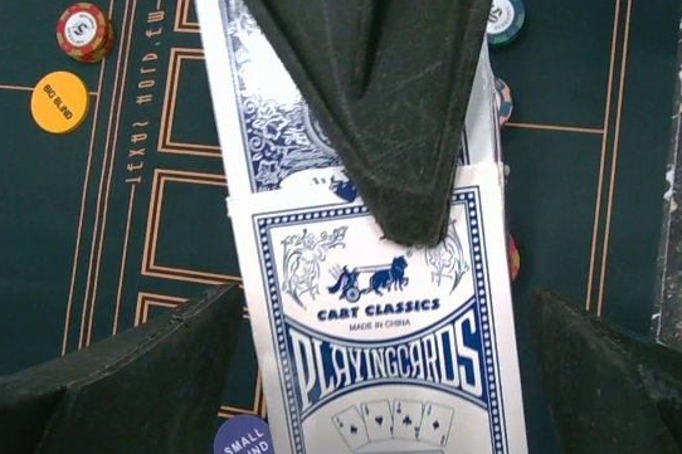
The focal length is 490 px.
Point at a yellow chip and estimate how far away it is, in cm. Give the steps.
Pixel: (59, 105)
Edge pixels: (60, 72), (60, 133)
Span in pixels = 133 - 72 = 61 px
Actual span ≈ 4.8 cm
Depth = focal length * actual span / span in pixels = 490 * 4.8 / 61 = 38.6 cm
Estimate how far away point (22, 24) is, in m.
0.384
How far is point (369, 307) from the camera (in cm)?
11.8
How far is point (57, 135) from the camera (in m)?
0.375
